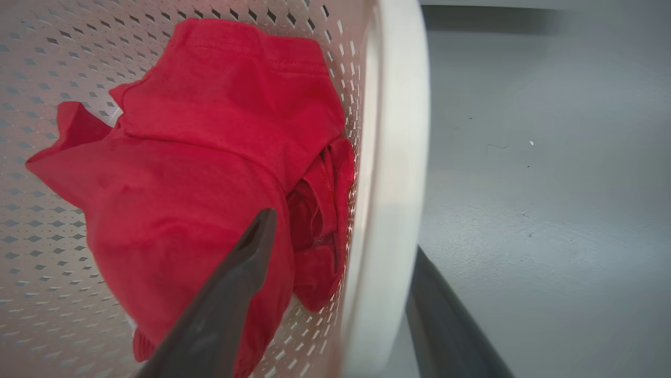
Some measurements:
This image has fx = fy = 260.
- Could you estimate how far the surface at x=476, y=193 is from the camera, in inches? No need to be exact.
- approx. 8 in
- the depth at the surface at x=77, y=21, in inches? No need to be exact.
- approx. 7 in
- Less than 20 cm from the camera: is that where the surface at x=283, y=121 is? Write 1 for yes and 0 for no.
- 1
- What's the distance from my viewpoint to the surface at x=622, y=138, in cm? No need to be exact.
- approx. 18 cm
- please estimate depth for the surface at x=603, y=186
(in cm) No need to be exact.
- approx. 18 cm
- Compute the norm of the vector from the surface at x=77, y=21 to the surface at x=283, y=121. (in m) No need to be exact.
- approx. 0.17 m
